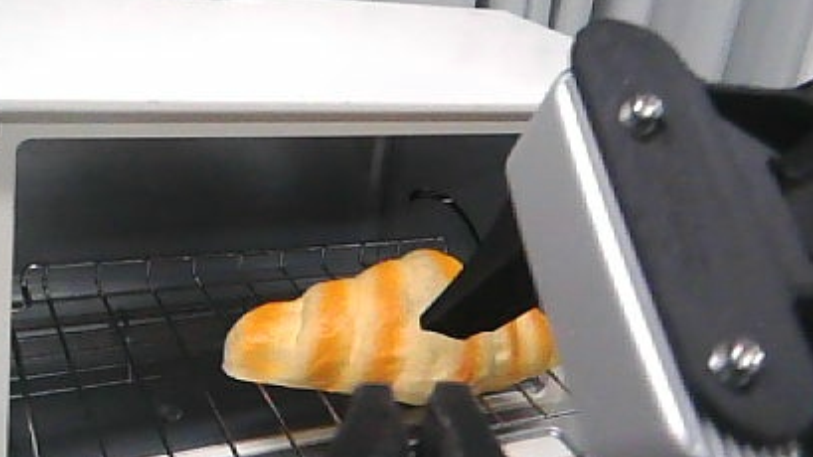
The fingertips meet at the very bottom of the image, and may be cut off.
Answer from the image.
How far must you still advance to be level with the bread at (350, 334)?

25.4 cm.

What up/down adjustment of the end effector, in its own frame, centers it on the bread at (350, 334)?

12.8 cm down.

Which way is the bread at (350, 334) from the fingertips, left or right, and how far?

2.3 cm left.

